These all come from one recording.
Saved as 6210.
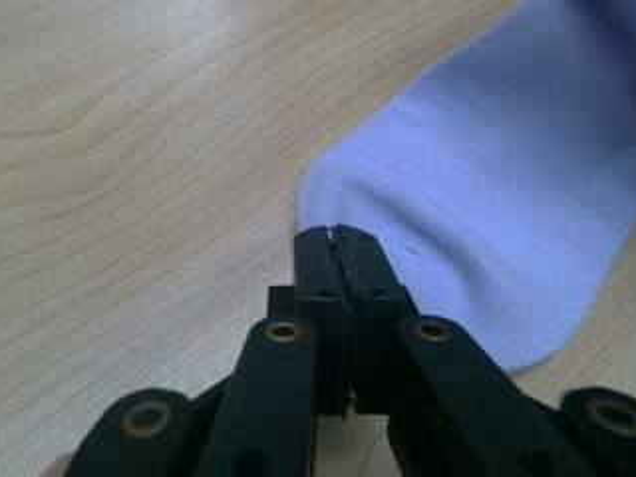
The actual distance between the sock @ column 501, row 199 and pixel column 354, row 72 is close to 2.8 in.
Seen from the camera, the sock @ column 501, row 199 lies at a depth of 4.7 in.
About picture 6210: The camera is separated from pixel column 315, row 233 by 3.8 in.
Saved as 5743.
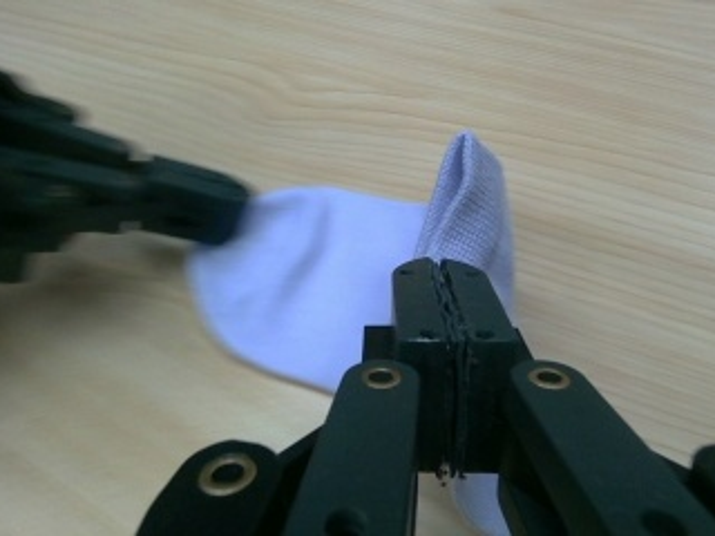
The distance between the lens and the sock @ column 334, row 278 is 7.1 in.
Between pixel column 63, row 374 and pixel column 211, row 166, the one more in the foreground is pixel column 63, row 374.
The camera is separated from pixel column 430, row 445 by 3.1 in.
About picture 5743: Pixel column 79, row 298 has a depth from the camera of 7.8 in.
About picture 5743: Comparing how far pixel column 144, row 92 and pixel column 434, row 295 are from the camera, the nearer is pixel column 434, row 295.
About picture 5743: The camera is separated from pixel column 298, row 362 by 6.4 in.
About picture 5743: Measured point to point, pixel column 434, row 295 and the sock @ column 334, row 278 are 3.4 in apart.
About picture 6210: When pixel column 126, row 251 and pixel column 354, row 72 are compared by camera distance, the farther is pixel column 354, row 72.
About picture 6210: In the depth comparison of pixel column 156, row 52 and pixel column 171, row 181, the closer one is pixel column 171, row 181.
